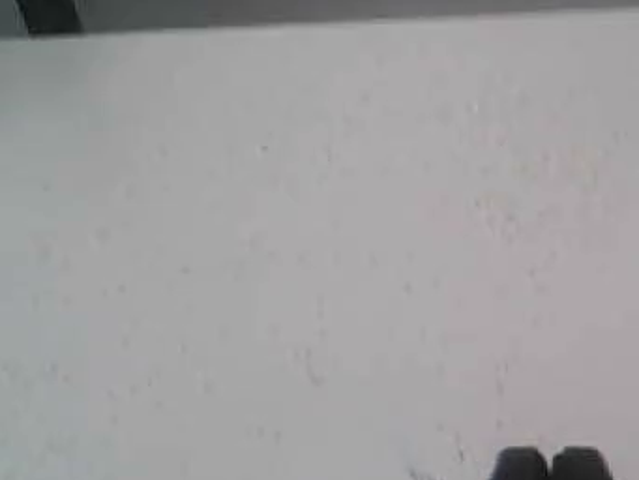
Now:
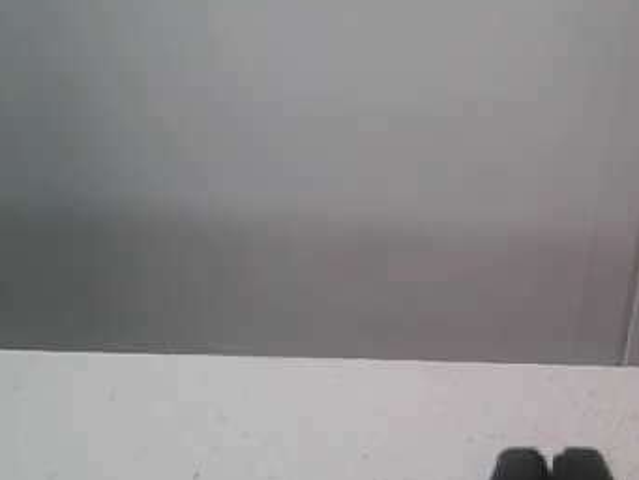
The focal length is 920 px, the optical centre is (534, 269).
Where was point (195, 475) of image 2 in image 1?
[354, 105]
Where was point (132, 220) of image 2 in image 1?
out of view
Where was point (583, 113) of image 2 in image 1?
out of view
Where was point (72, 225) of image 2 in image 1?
out of view
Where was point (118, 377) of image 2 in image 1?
[275, 51]
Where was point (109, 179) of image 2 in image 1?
out of view
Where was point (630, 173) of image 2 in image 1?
out of view
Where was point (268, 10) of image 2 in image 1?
out of view
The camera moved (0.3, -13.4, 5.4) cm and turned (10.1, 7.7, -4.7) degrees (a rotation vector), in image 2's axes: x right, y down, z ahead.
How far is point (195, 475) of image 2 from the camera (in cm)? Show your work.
In image 1: (354, 105)
Lens distortion: small
Without the rotation = (354, 105) rotated by (-10.1, -7.7, 4.7) degrees = (233, 247)
Parallax in y = 247 − 475 = -228 px
Pixels from centre = 247 − 269 = -22 px
Depth = (focal length × move down − pixels from centre × move ahead) ÷ parallax = (920 × (-13.4) − (-22) × 5.4) ÷ (-228) = (-12328 − (-118.8)) ÷ (-228) = -12209.2 ÷ (-228) = 53.5 cm
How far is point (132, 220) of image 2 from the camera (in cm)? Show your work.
In image 1: out of view, so can't triangulate
Depth ≈ 105.6 cm
